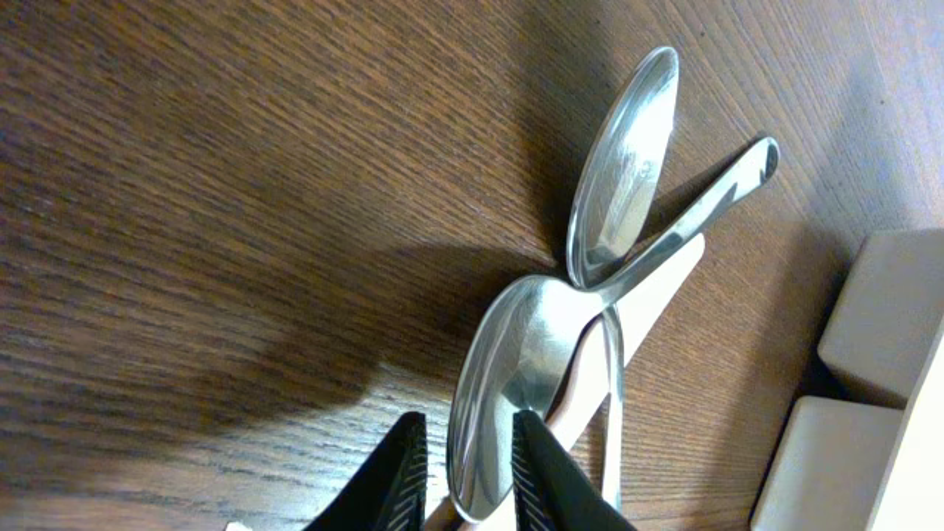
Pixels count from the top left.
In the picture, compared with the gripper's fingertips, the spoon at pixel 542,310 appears higher.
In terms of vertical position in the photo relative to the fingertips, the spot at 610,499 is further down.
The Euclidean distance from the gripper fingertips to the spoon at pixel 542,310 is 4cm.
